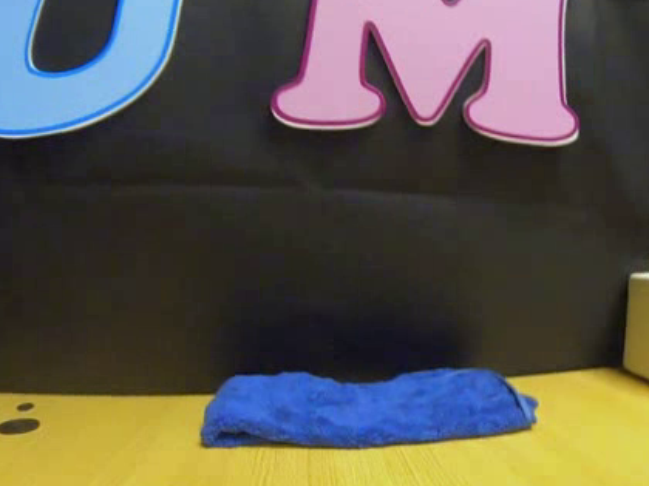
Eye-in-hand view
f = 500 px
depth to pixel (302,317): 558 mm
pixel (275,243) range from camera: 545 mm
range to pixel (393,301): 561 mm
camera proximity pixel (81,172) vs pixel (408,435): Pixel (408,435)
